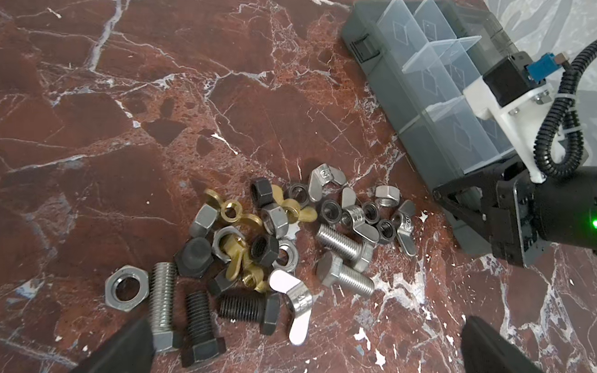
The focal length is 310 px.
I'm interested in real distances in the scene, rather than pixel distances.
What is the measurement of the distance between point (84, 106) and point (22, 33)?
7.3cm

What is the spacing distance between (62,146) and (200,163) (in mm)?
94

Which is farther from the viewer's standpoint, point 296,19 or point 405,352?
point 296,19

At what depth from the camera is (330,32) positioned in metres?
0.375

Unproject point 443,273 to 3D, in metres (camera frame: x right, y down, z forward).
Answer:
(0.150, 0.083, 0.318)

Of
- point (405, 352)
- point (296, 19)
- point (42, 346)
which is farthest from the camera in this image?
point (296, 19)

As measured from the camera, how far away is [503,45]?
0.557 m

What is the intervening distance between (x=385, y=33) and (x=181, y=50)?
0.222 metres

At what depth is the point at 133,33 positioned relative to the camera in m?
0.270

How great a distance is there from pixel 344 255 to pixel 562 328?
0.302m

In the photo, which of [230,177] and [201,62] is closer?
[230,177]

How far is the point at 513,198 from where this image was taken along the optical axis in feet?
0.760

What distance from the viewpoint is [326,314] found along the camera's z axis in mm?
258

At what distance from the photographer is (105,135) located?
0.235 metres

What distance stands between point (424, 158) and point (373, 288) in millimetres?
154

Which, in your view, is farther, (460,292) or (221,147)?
(460,292)

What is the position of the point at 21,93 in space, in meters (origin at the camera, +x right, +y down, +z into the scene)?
(-0.199, -0.063, 0.222)

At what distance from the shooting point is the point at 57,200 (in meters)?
0.211

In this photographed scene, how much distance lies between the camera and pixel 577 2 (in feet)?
1.693

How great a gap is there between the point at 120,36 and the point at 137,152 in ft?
0.348

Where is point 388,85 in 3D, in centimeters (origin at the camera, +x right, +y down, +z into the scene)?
(10.5, -11.1, 34.7)

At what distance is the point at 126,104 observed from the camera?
0.814 ft

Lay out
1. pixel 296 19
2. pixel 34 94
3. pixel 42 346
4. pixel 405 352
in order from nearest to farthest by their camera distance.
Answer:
pixel 42 346 < pixel 34 94 < pixel 405 352 < pixel 296 19
